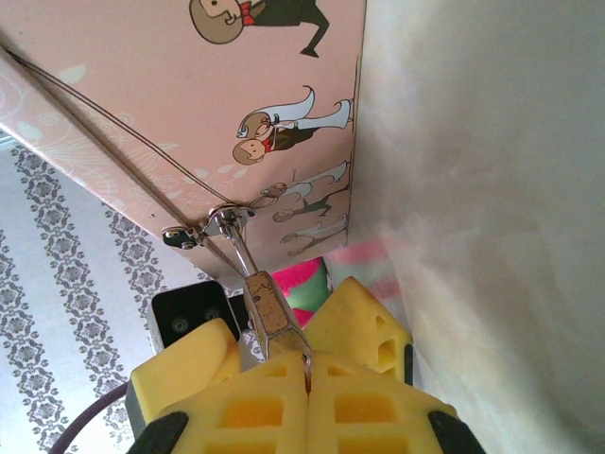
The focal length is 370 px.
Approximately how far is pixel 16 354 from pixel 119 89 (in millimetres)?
860

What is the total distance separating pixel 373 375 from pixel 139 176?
84 mm

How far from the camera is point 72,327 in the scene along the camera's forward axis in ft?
2.385

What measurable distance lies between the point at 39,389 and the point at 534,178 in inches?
36.14

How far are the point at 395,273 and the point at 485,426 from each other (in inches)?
2.40

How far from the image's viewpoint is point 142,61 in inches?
3.07

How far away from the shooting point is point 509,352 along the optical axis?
0.078 m

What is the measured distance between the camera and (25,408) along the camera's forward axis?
71.6 cm

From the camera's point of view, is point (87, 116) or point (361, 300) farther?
point (361, 300)

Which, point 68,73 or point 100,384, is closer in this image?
point 68,73

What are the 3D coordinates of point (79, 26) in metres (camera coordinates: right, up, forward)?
(-0.042, 0.038, 0.069)

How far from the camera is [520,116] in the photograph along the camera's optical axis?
0.167ft

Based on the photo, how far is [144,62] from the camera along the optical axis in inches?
3.08

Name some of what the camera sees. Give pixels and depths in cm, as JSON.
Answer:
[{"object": "padlock", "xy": [272, 317], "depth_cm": 10.5}]

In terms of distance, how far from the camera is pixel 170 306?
20.7cm

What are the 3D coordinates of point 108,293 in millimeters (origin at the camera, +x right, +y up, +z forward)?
(-388, -125, 737)

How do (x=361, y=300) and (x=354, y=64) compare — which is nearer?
(x=354, y=64)

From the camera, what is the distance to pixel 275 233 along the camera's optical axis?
0.188 metres
